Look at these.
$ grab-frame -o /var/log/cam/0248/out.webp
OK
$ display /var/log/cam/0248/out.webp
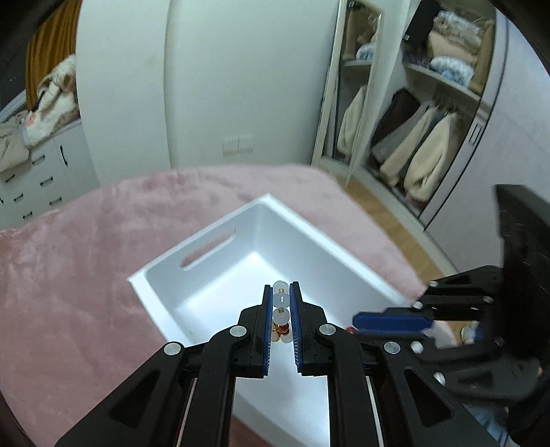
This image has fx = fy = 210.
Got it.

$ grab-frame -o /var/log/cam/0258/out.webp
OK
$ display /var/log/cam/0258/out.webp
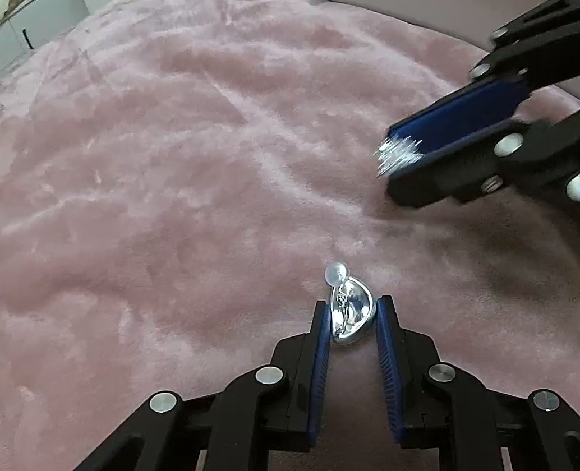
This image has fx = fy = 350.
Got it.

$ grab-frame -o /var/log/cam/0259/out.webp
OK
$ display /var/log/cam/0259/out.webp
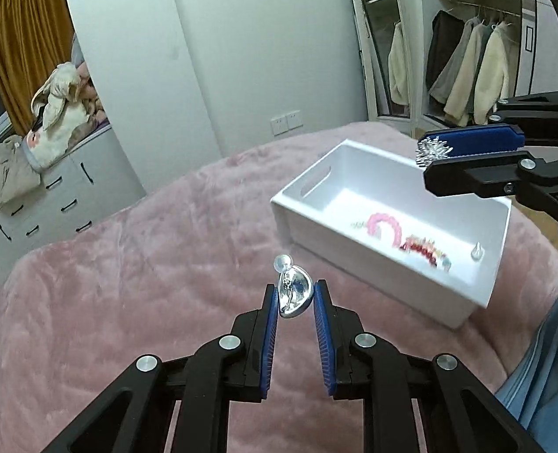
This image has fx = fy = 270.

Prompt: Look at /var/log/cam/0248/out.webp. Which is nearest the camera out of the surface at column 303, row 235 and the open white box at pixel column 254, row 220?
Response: the surface at column 303, row 235

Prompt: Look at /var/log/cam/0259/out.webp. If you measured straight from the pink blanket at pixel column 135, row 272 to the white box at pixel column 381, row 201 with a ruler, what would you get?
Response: 45.2 cm

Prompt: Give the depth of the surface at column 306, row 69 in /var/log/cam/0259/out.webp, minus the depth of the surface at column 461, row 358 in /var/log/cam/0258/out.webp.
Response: 104.7 cm

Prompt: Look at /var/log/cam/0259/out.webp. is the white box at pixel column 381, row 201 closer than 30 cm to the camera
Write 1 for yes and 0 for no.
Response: 0

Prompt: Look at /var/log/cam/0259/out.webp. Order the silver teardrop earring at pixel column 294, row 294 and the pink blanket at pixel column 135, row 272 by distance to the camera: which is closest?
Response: the silver teardrop earring

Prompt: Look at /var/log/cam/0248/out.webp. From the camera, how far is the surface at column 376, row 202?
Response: 149.5 cm

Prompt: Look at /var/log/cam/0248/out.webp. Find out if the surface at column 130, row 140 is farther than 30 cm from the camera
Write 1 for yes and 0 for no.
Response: 1

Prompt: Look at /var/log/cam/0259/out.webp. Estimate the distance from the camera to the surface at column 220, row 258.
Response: 41.8 cm

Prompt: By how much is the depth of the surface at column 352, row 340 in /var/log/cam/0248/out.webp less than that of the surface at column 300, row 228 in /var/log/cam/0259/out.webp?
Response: 30.4 cm

